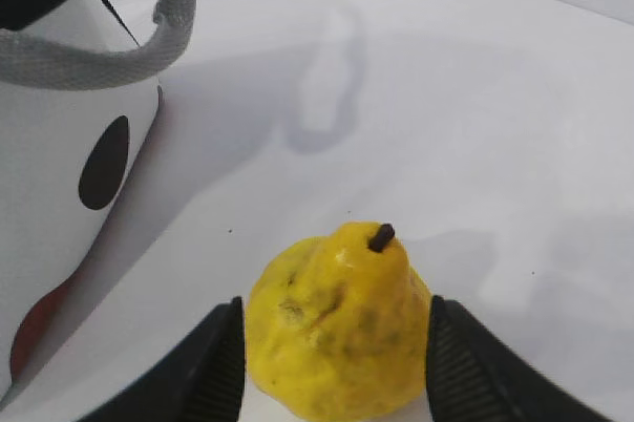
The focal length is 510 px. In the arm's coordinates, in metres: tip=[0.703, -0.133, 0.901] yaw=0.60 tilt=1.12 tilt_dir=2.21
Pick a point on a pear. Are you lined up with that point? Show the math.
Pear: at (338, 323)
Spot straight below the gripper: (344, 412)
Error right in the image ≈ 0.000 m
Error up in the image ≈ 0.017 m
Image right, in the arm's axes = (cos(yaw), sin(yaw)) = (cos(0.60), sin(0.60)) = (0.825, 0.565)
Image up, in the arm's axes = (-sin(yaw), cos(yaw)) = (-0.565, 0.825)
Move = error right * image right + error up * image up = 0.000 * (0.825, 0.565) + 0.017 * (-0.565, 0.825) = (-0.010, 0.014) m
Goal = tip + move = (0.703, -0.133) + (-0.010, 0.014) = (0.693, -0.119) m
Length of the move = sqrt((-0.010)^2 + 0.014^2) = 0.017 m
Lined up (within 0.02 m)? 0.017 < 0.02, so yes
